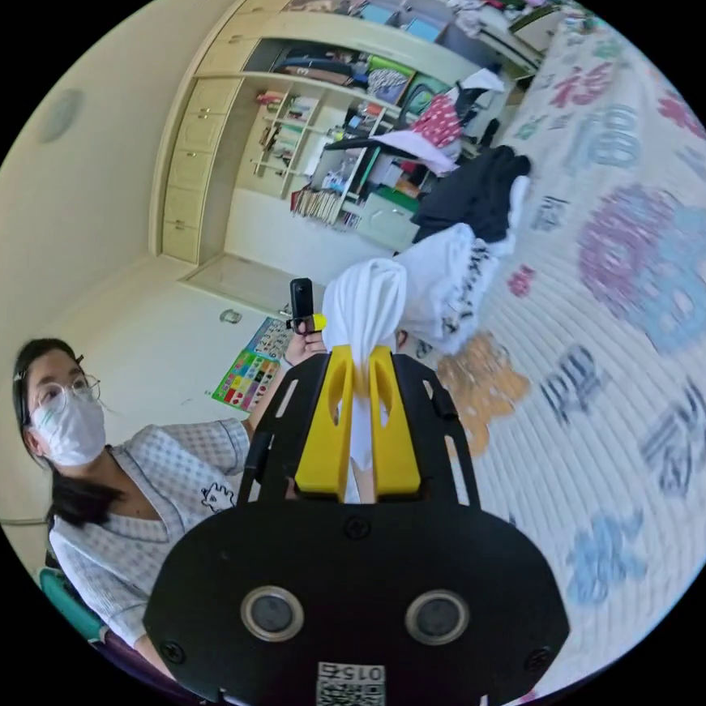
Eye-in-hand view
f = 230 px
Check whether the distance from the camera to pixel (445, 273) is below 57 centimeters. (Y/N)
Y
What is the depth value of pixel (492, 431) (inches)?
9.2
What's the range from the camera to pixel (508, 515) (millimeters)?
163
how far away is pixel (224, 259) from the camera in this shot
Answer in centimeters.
235.9
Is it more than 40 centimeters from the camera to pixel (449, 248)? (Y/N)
N
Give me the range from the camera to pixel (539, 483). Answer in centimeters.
14.9
